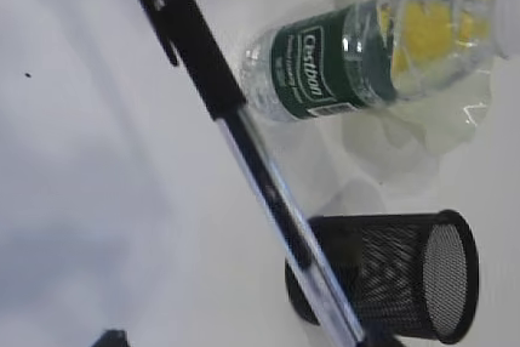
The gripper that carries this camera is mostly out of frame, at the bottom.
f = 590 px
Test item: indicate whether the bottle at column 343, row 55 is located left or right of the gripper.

Going by the photo, right.

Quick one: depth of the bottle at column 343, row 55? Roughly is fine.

Looks like 34 cm.

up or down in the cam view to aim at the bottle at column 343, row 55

Up in the wrist-cam view.

